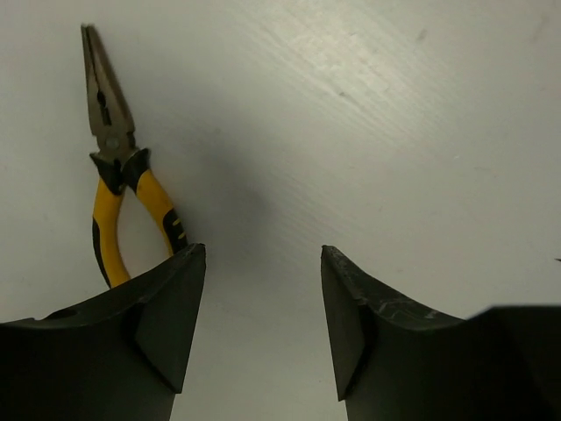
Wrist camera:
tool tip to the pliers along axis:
0.065 meters
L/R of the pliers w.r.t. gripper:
left
